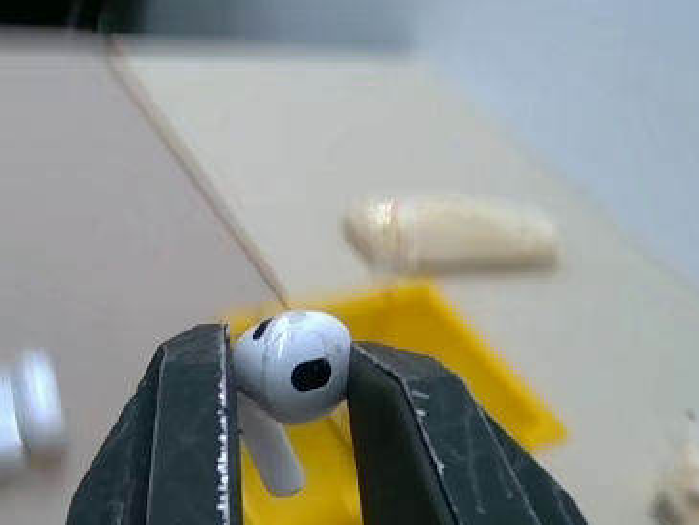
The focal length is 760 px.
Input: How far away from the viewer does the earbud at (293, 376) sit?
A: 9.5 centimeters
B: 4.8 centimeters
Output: A
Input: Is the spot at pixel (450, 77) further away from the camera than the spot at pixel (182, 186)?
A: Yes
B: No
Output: A
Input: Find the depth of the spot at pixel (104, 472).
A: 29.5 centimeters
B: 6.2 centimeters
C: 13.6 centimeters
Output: B
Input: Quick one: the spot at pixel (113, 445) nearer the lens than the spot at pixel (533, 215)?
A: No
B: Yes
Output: B
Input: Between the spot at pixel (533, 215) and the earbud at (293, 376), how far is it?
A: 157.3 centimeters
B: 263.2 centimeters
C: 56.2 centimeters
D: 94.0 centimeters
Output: C
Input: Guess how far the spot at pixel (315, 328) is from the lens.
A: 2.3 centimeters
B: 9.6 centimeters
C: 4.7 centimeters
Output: B
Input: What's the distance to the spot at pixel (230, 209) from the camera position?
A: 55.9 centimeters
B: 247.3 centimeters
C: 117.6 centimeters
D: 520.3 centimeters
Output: A
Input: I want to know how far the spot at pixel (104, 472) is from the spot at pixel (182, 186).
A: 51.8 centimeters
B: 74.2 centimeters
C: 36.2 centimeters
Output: A
